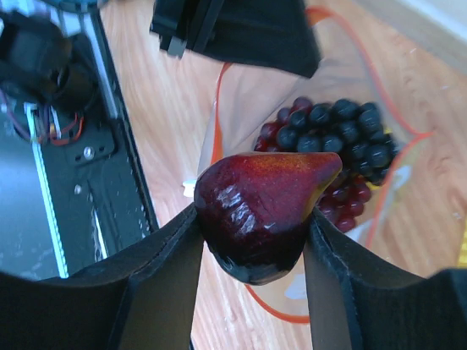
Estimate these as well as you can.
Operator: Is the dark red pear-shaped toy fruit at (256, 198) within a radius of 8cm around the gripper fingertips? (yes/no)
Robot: Yes.
